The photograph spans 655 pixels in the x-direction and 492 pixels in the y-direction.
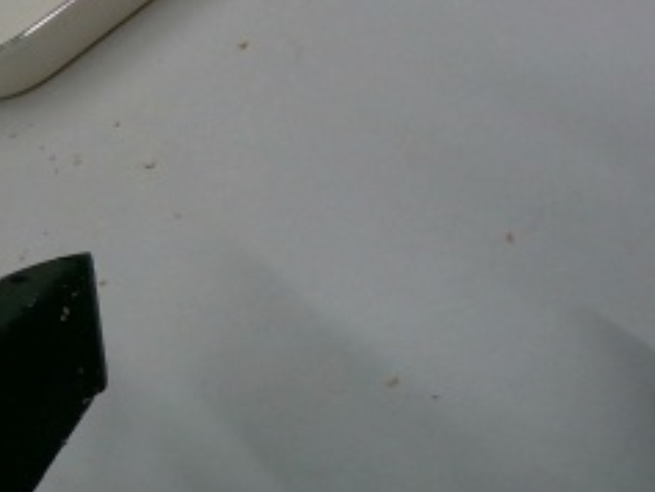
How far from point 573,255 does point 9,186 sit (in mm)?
135

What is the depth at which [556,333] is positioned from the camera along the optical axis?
0.367 feet

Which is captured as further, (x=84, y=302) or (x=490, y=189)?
(x=490, y=189)

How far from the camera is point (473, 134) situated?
0.138m

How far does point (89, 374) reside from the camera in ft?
0.282

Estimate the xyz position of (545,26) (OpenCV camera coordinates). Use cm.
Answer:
(5.6, -5.7, 15.2)

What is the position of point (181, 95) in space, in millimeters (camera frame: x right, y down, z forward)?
(-39, -40, 159)

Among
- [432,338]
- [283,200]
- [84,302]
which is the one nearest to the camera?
[84,302]

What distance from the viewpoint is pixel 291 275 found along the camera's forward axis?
0.127 meters

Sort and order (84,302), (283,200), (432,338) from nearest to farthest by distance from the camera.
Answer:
(84,302) → (432,338) → (283,200)

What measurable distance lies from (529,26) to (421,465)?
112 millimetres

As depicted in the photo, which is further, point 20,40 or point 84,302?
point 20,40

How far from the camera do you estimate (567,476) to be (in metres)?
0.100

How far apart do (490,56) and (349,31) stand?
0.127ft

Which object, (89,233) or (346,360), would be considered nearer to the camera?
(346,360)

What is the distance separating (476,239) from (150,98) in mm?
95

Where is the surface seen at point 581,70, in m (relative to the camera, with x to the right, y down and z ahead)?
(0.062, -0.042, 0.143)

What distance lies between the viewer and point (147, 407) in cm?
11.7

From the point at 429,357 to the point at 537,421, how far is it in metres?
0.022

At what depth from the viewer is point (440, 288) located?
0.120 m

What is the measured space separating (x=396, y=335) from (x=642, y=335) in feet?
0.147

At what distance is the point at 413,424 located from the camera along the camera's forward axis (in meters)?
0.108

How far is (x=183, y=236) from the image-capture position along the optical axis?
13.6 cm
